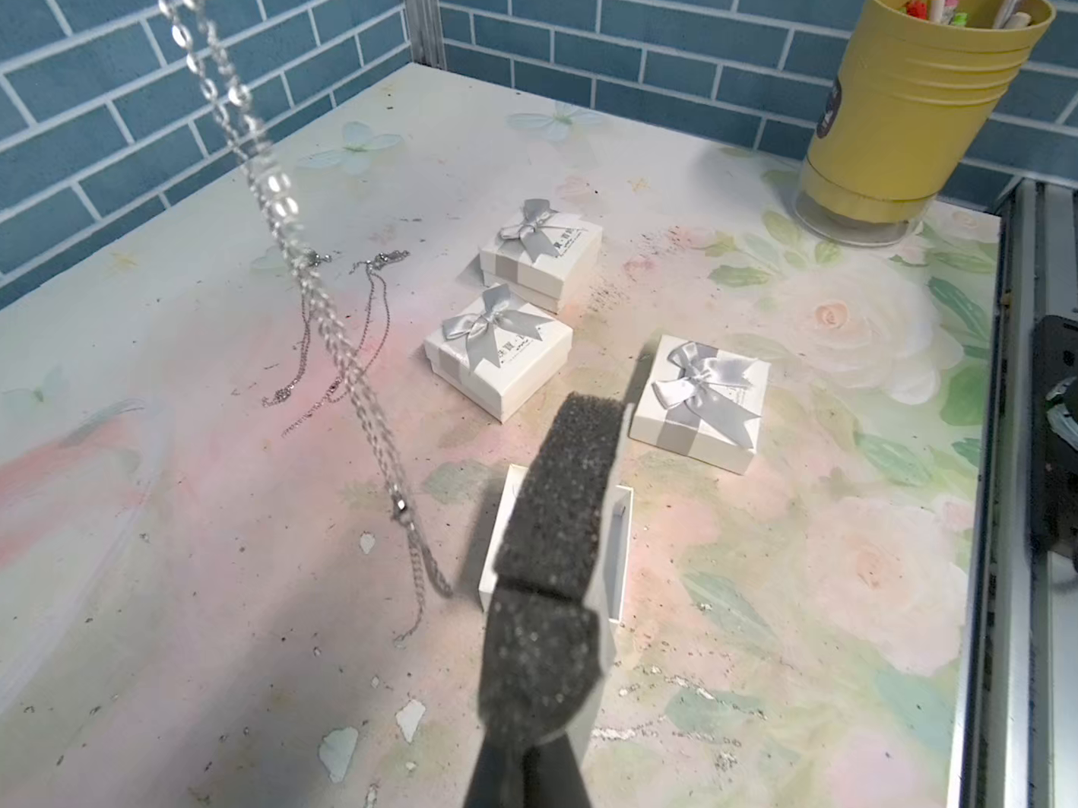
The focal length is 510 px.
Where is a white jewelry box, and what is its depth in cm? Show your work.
Pixel: (674, 429)
Endpoints: (644, 387), (761, 420)
Span in the image = √((761 − 644)² + (420 − 387)²) = 122 px
Actual span ≈ 7.3 cm
Depth = focal length × actual span ÷ span in the image = 510 × 7.3 ÷ 122 = 30.5 cm
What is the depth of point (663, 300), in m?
0.415
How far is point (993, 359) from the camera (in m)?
0.390
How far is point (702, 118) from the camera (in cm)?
62.0
